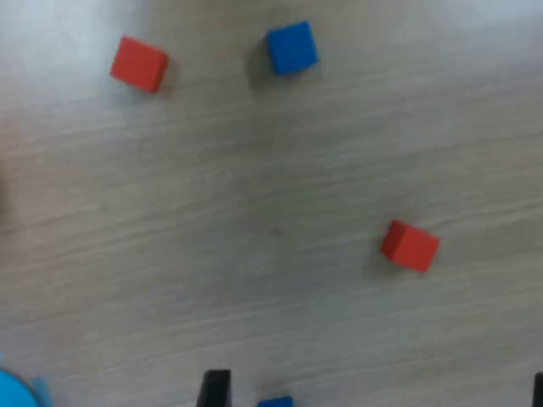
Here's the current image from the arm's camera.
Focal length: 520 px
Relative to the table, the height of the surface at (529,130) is 0 cm.
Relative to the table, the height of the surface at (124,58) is 3 cm.
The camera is 35 cm above the table.
